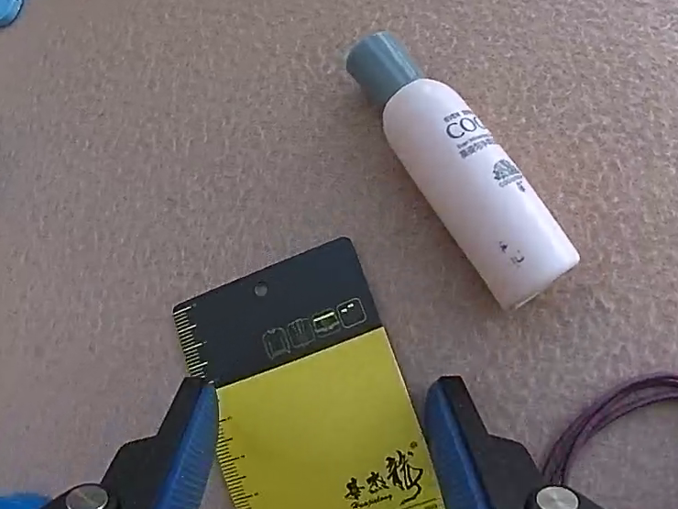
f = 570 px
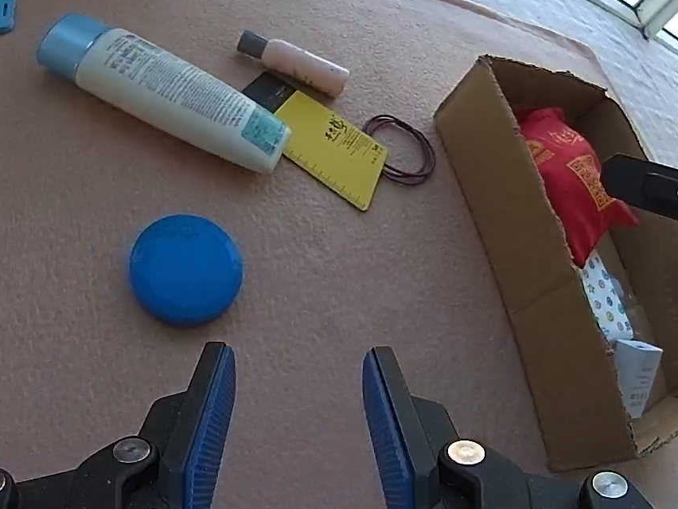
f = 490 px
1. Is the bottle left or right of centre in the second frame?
Left
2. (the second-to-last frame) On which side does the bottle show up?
Right
